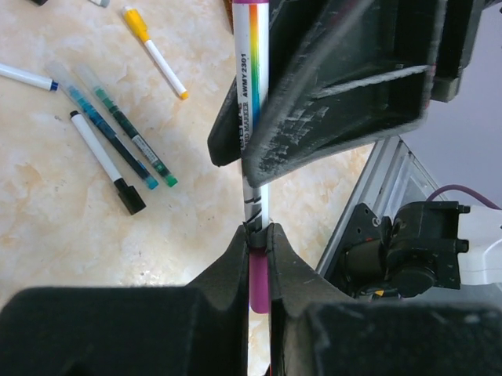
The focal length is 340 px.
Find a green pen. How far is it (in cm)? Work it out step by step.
Pixel: (85, 74)
Edges: (79, 65), (174, 184)
Size in the image = sqrt((174 - 79)^2 + (184 - 65)^2) = 152 px
Actual size ≈ 14.3 cm
Depth = focal length * actual size / size in the image = 340 * 14.3 / 152 = 32.0 cm
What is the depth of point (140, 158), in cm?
32.5
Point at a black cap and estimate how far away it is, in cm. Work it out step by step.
Pixel: (129, 196)
Edges: (118, 179), (139, 211)
Size in the image = sqrt((139 - 118)^2 + (211 - 179)^2) = 38 px
Actual size ≈ 3.3 cm
Depth = focal length * actual size / size in the image = 340 * 3.3 / 38 = 29.5 cm
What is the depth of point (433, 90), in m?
0.139
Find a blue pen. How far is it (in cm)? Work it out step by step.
Pixel: (56, 68)
Edges: (50, 63), (152, 189)
Size in the image = sqrt((152 - 50)^2 + (189 - 63)^2) = 162 px
Actual size ≈ 14.2 cm
Depth = focal length * actual size / size in the image = 340 * 14.2 / 162 = 29.8 cm
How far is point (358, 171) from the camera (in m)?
0.534
